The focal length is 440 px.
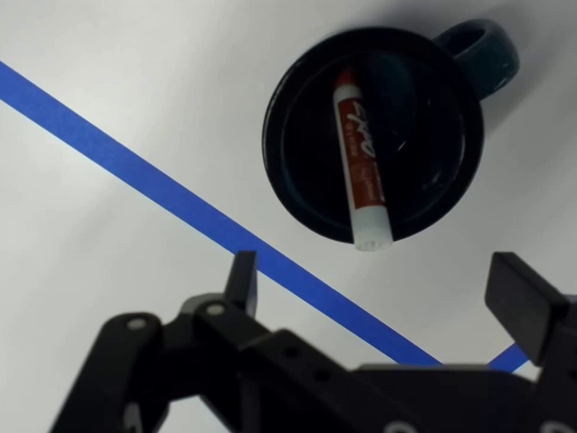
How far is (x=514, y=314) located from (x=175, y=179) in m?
0.235

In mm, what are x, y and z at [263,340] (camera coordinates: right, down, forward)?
(-5, 27, 96)

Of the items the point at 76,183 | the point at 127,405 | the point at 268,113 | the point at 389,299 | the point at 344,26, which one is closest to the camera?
the point at 127,405

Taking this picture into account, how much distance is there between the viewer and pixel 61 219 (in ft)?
1.077

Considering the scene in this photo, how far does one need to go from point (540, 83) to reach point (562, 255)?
0.439 feet

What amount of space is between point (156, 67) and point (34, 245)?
17.3 centimetres

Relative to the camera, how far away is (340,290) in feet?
1.150

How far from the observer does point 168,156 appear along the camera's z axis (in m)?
0.303

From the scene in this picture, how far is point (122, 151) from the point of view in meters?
0.303

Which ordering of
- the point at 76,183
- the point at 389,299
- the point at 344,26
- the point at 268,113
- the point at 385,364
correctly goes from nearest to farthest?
1. the point at 268,113
2. the point at 344,26
3. the point at 76,183
4. the point at 389,299
5. the point at 385,364

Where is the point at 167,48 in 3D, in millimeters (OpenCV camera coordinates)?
(-75, -103, 272)

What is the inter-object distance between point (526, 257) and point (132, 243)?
0.977ft

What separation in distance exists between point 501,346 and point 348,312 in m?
0.135

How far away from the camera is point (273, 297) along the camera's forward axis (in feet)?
1.167

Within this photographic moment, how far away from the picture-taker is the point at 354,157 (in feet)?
0.733

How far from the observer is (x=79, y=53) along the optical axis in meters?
0.275

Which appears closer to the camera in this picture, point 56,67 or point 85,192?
point 56,67

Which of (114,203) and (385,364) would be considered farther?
(385,364)

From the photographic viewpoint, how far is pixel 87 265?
34.6cm

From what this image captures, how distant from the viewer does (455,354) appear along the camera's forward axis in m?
0.377

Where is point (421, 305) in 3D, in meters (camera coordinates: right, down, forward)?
(0.107, 0.072, 0.355)

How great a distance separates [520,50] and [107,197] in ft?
0.950

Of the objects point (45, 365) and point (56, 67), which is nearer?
point (56, 67)
